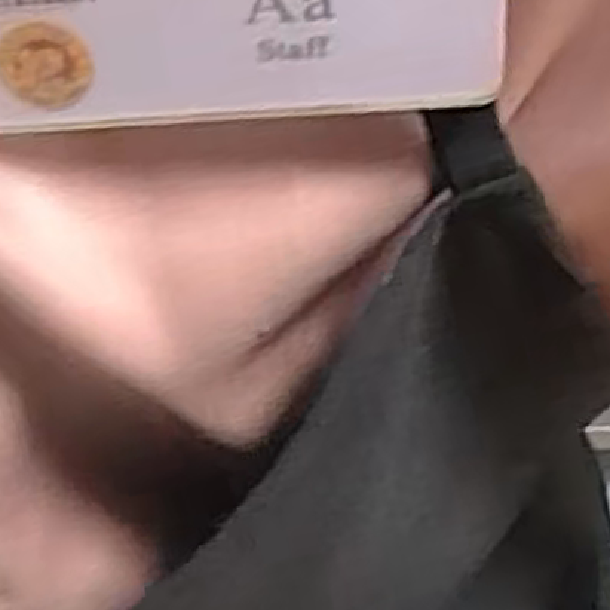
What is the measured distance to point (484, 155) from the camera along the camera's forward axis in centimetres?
16.0

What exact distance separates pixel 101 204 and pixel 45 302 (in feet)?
0.054

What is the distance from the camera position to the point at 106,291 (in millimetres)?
162

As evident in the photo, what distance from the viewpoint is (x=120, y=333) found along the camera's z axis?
162 millimetres

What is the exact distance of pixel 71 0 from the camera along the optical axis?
0.144 m

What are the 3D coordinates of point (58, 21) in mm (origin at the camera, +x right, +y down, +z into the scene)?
(-32, -37, 146)

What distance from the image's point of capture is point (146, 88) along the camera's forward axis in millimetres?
152

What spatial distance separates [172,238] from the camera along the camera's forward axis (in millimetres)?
164

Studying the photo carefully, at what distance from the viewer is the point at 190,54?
149mm

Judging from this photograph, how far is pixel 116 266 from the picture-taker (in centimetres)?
16.2

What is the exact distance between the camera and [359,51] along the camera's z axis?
0.483 ft

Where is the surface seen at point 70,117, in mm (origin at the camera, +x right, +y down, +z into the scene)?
(-32, -26, 155)

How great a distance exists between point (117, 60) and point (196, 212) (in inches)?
1.00

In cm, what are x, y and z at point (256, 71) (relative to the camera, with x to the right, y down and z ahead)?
(-0.7, -3.1, 15.0)
